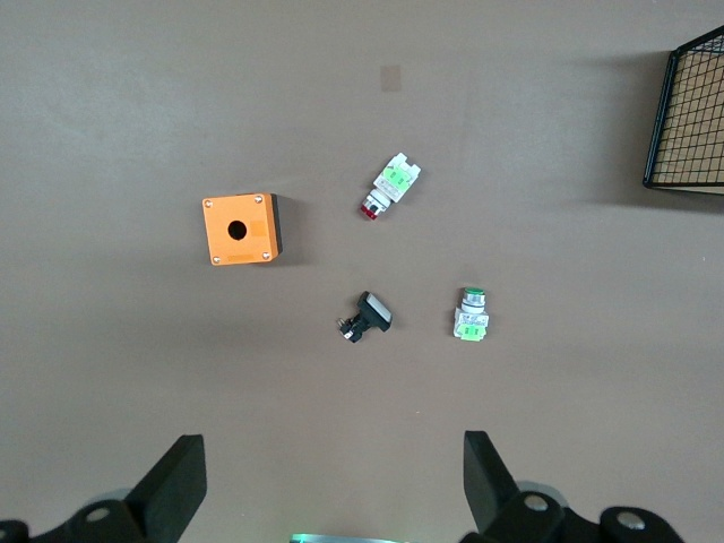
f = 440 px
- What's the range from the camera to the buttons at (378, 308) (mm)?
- approximately 550 mm
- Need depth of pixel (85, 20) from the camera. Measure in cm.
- approximately 51.1 cm
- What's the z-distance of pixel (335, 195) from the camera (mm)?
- approximately 547 mm
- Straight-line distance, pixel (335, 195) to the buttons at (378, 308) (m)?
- approximately 0.151 m
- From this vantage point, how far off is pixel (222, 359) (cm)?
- approximately 59.5 cm
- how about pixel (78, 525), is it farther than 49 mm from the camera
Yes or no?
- yes
